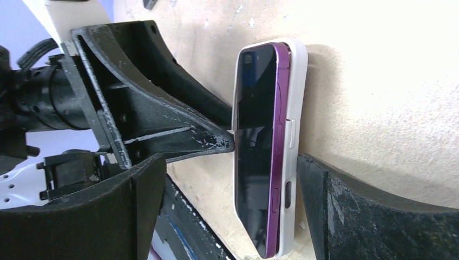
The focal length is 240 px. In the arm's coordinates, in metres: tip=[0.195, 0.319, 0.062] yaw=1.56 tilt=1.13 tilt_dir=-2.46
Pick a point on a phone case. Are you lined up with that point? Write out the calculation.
Phone case: pixel (299, 51)
Going straight down, the gripper lands at: (249, 154)
Error right in the image ≈ 0.030 m
Error up in the image ≈ 0.063 m
Image right, in the arm's axes = (cos(yaw), sin(yaw)) = (cos(1.56), sin(1.56)) = (0.011, 1.000)
Image up, in the arm's axes = (-sin(yaw), cos(yaw)) = (-1.000, 0.011)
Move = error right * image right + error up * image up = 0.030 * (0.011, 1.000) + 0.063 * (-1.000, 0.011) = (-0.063, 0.031) m
Target = tip + move = (0.195, 0.319) + (-0.063, 0.031) = (0.132, 0.350) m
Distance to move = sqrt((-0.063)^2 + 0.031^2) = 0.070 m
Lined up (within 0.02 m)? 0.070 >= 0.02, so no
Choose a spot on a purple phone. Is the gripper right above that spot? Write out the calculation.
Purple phone: pixel (262, 78)
Going straight down, the gripper lands at: (249, 154)
Error right in the image ≈ 0.013 m
Error up in the image ≈ 0.049 m
Image right, in the arm's axes = (cos(yaw), sin(yaw)) = (cos(1.56), sin(1.56)) = (0.011, 1.000)
Image up, in the arm's axes = (-sin(yaw), cos(yaw)) = (-1.000, 0.011)
Move = error right * image right + error up * image up = 0.013 * (0.011, 1.000) + 0.049 * (-1.000, 0.011) = (-0.049, 0.014) m
Target = tip + move = (0.195, 0.319) + (-0.049, 0.014) = (0.146, 0.333) m
Distance to move = sqrt((-0.049)^2 + 0.014^2) = 0.051 m
Lined up (within 0.02 m)? 0.051 >= 0.02, so no
